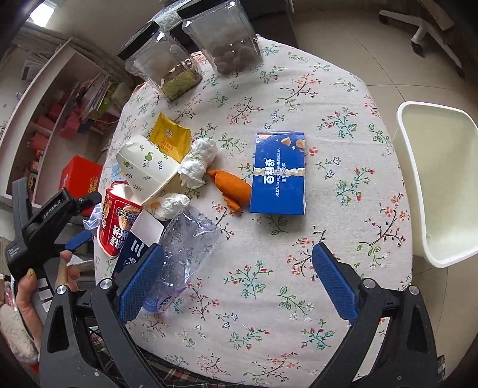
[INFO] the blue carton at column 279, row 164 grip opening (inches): 2.1
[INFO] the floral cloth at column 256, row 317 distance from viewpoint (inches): 7.0
